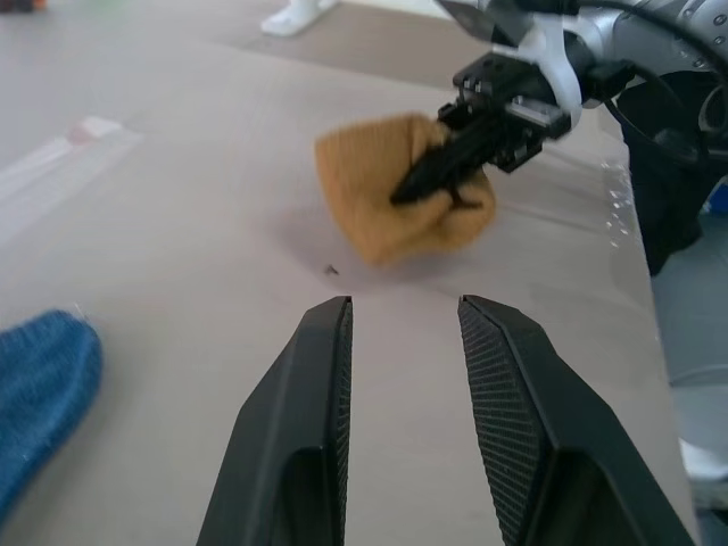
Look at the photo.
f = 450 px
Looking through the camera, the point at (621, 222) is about 304 millimeters away.
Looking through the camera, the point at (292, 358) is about 72 millimeters away.
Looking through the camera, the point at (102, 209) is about 275 millimeters away.
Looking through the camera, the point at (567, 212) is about 308 millimeters away.
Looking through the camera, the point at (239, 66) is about 431 millimeters away.
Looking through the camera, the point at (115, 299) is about 225 millimeters away.
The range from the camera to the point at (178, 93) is 383 millimeters.
